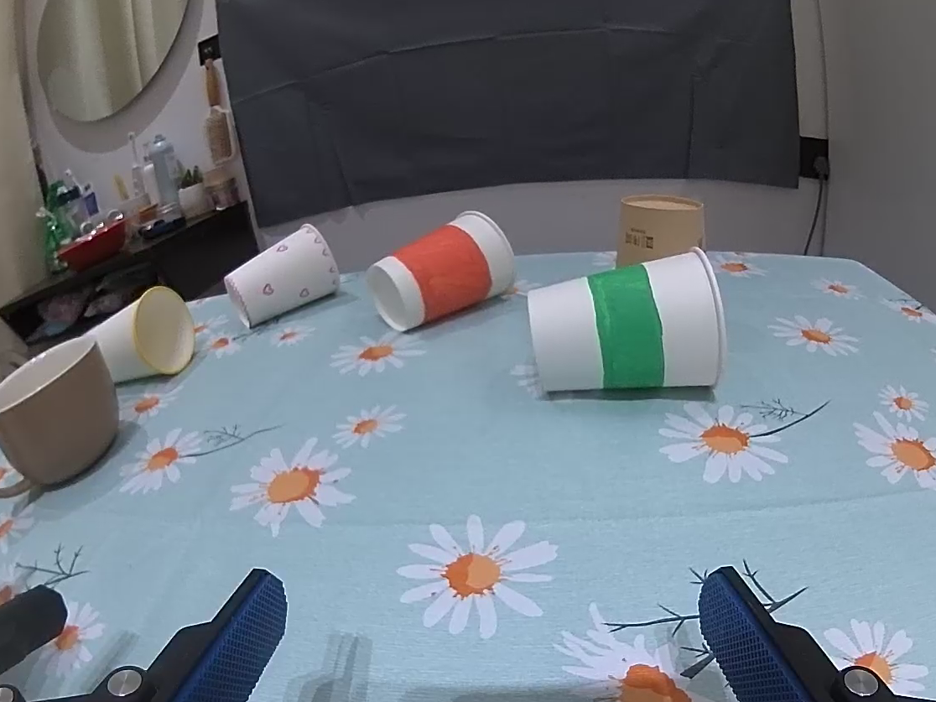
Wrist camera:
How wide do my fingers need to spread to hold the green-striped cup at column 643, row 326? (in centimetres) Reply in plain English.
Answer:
A gripper closing on the green-striped cup at column 643, row 326 needs an opening of about 5.8 cm.
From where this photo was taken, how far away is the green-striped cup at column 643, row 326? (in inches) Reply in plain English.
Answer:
The camera is separated from the green-striped cup at column 643, row 326 by 8.9 in.
